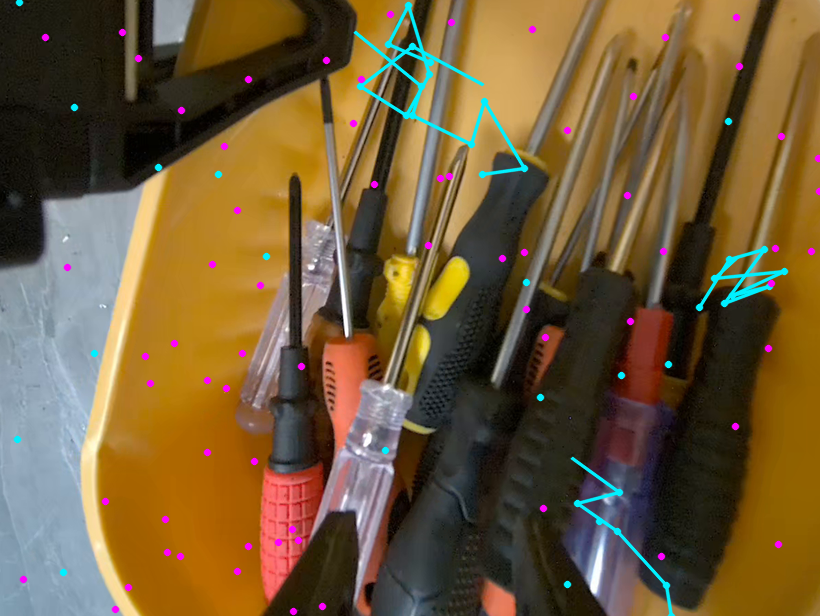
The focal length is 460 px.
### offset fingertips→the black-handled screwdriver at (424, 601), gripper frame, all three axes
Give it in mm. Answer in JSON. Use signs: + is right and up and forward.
{"right_mm": 1, "up_mm": -37, "forward_mm": 9}

